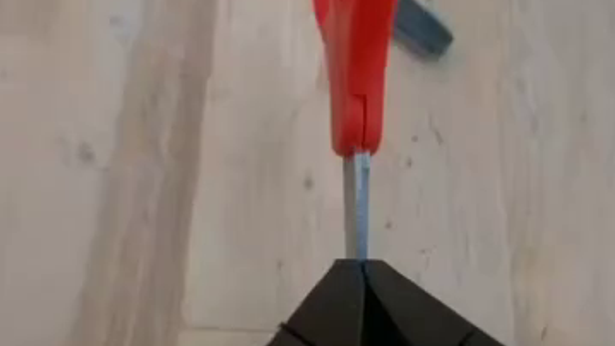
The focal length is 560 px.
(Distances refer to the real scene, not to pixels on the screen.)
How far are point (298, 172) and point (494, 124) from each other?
66 millimetres

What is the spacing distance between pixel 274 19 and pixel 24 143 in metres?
0.083

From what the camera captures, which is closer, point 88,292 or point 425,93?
point 88,292

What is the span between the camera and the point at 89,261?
14.5cm

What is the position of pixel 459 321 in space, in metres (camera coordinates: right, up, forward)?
(0.021, -0.021, 0.077)

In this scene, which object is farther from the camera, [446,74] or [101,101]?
[446,74]

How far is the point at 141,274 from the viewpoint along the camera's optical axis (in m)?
0.145

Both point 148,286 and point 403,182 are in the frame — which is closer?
point 148,286

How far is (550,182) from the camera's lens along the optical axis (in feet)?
0.570

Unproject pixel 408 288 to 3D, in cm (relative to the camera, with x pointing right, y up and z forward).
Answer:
(1.6, -1.9, 9.0)

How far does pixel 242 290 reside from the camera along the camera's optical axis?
0.148m

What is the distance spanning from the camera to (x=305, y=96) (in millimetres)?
171

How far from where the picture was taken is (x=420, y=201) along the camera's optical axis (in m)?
0.165

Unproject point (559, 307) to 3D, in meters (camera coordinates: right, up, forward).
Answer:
(0.073, -0.039, 0.160)

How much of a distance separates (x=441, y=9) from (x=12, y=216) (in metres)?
0.148

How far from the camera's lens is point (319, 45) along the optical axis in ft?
0.585

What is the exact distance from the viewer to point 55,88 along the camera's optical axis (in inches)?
6.29

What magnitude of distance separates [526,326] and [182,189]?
4.13 inches

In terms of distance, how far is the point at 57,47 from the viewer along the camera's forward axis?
16.4 cm

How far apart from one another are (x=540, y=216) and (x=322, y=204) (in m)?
0.068

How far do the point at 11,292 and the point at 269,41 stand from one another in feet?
0.336
